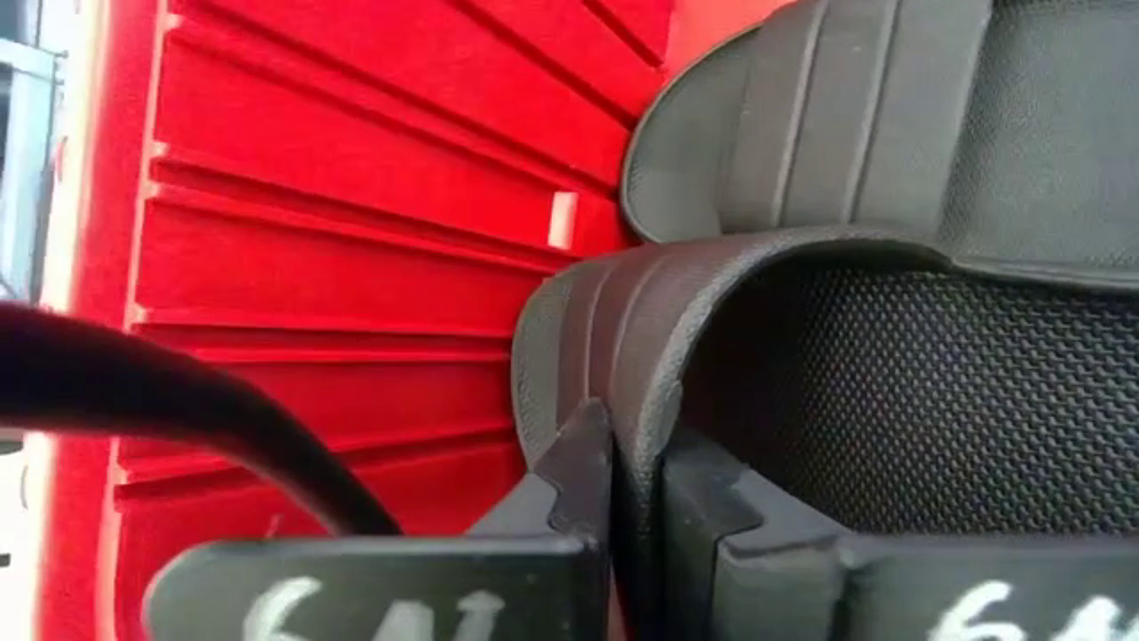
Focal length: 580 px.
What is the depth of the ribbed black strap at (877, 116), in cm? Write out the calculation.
True span ≈ 6.7 cm
Endpoints: (741, 116), (963, 116)
Span in pixels = 963 - 741 = 222 px
Distance = focal length * true span / span in pixels = 580 * 6.7 / 222 = 17.5 cm
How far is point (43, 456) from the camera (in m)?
0.10
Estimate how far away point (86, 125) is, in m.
0.10
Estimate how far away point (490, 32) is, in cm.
17.5
